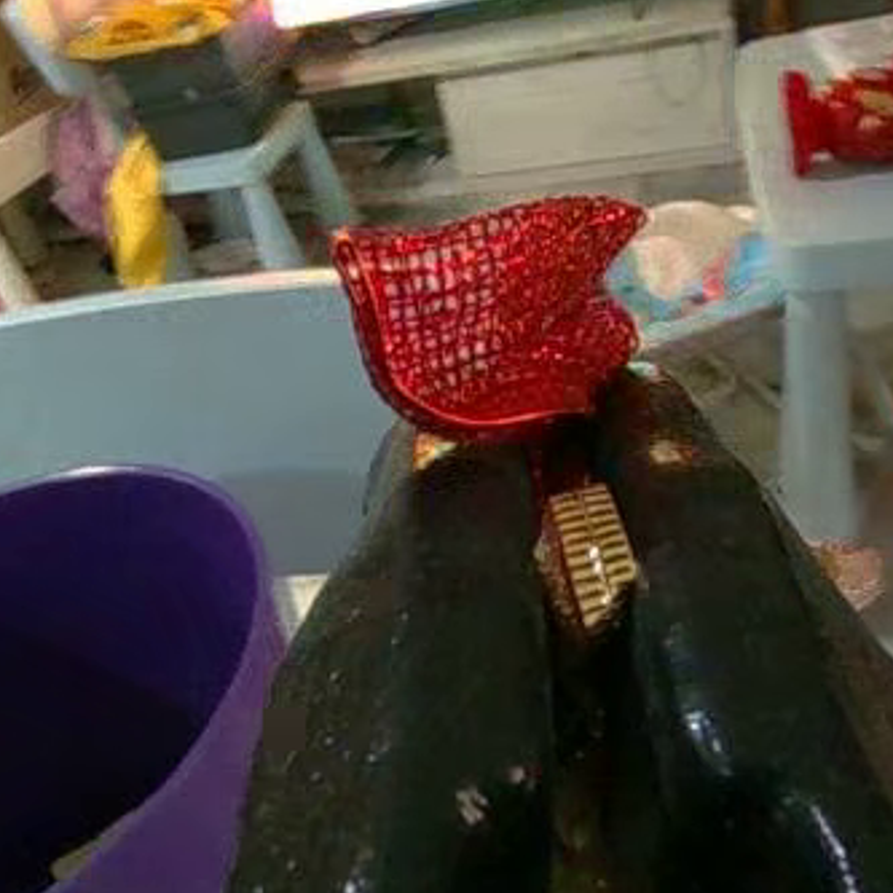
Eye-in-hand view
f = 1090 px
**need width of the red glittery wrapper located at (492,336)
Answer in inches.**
Roughly 0.8 inches.

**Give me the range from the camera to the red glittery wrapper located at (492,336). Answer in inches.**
Somewhere near 3.1 inches.

